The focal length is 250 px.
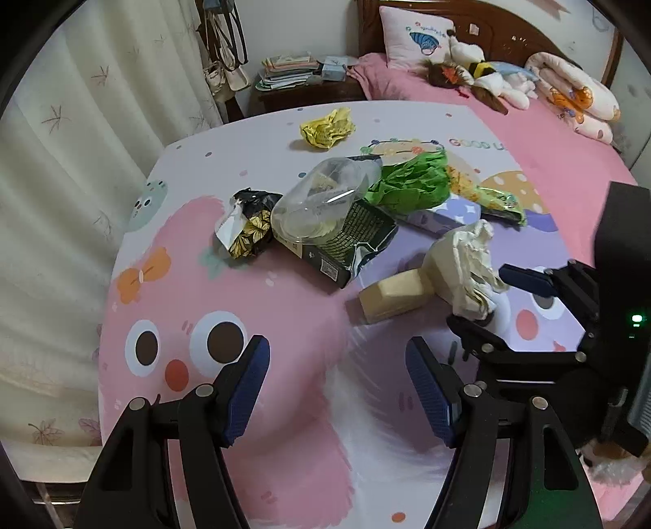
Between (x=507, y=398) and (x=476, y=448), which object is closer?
(x=476, y=448)

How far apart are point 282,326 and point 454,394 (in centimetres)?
17.0

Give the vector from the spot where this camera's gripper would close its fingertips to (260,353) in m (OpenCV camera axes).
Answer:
(-0.033, 0.000, -0.024)

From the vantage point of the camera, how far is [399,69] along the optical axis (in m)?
0.775

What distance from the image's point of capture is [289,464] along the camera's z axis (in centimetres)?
16.4

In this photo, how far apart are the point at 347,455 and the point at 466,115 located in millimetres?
572

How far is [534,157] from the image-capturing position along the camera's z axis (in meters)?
0.524

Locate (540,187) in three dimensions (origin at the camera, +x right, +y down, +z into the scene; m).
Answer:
(0.547, -0.237, 0.466)

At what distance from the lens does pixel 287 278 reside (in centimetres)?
23.9

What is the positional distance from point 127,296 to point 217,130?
0.350m

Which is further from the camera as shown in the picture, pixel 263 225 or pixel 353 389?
pixel 263 225

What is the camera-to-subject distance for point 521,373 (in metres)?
0.103

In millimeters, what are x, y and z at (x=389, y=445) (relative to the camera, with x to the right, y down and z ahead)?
(44, 137, 167)

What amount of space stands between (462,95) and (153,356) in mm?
1154

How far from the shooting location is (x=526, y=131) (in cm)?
59.5

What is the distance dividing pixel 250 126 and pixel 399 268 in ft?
1.229

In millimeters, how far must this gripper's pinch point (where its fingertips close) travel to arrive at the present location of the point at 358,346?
83

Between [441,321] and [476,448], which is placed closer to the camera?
[476,448]

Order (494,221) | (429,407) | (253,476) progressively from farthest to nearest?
1. (494,221)
2. (253,476)
3. (429,407)

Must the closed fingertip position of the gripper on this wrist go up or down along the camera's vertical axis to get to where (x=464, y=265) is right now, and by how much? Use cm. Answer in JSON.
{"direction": "up", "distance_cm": 4.3}

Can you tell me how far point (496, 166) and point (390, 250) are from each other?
0.247m

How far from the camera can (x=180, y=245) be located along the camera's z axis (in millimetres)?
270

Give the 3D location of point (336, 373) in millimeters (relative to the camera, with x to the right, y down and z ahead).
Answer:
(1, 80, 198)

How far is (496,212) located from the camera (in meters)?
0.242

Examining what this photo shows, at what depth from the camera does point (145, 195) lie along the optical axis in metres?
0.332

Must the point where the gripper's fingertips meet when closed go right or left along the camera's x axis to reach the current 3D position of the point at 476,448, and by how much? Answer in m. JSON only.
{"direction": "right", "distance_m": 0.040}

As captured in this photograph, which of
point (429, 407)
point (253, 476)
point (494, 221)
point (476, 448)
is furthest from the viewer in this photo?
point (494, 221)
